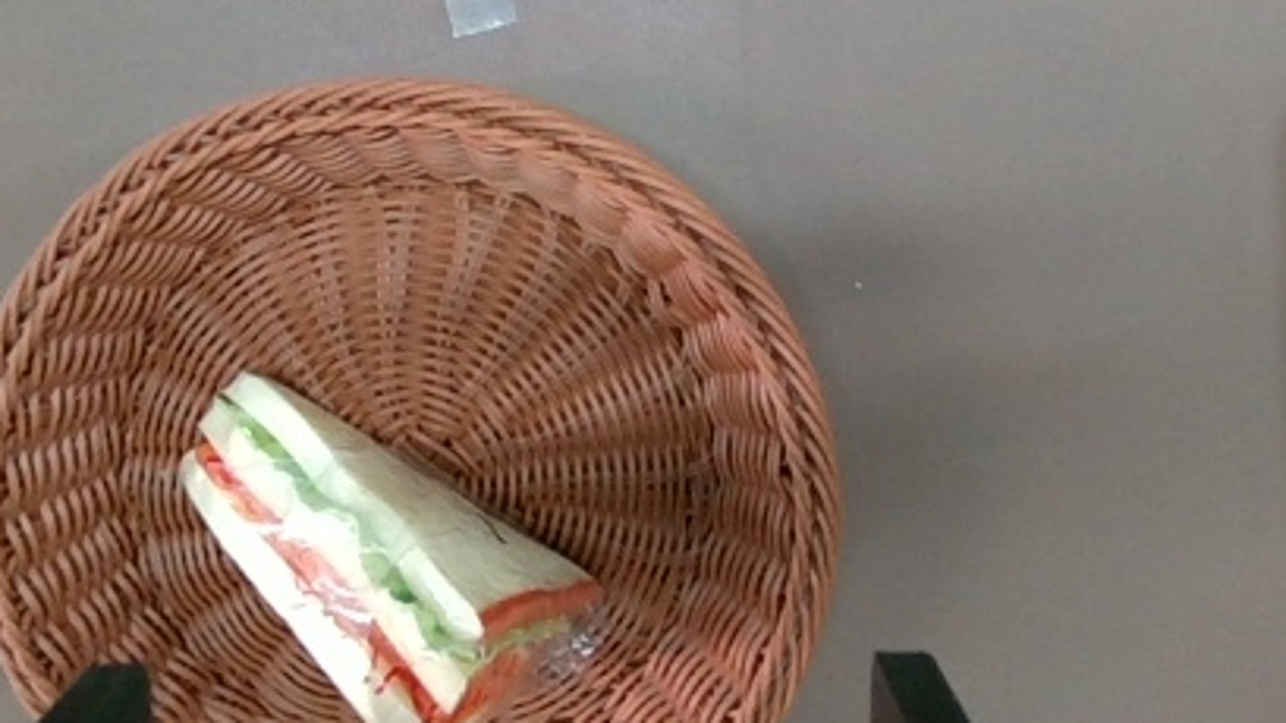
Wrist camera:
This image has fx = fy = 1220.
Was the camera aimed too far left to have the sandwich centred?
no
Would a gripper entering from the right border of the photo reach the sandwich sooner than one entering from the left border?
no
